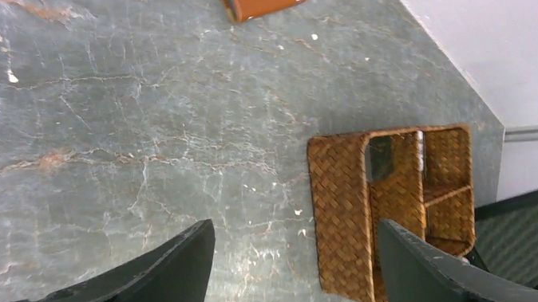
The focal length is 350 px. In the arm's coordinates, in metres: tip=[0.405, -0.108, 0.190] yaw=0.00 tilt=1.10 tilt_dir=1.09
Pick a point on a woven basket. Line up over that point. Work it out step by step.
Woven basket: at (415, 192)
Spot straight below the gripper: (152, 214)
Offset right in the picture ≈ 0.284 m
Offset up in the picture ≈ 0.019 m
Picture right, in the arm's axes = (cos(yaw), sin(yaw)) = (cos(0.00), sin(0.00)) = (1.000, 0.000)
Picture up, in the arm's axes = (-sin(yaw), cos(yaw)) = (0.000, 1.000)
Move = offset right * picture right + offset up * picture up = 0.284 * (1.000, 0.000) + 0.019 * (0.000, 1.000) = (0.284, 0.019) m
Target = tip + move = (0.405, -0.108) + (0.284, 0.019) = (0.689, -0.089) m
Distance to move = sqrt(0.284^2 + 0.019^2) = 0.285 m
Lined up before moving (within 0.02 m)? 0.285 >= 0.02, so no
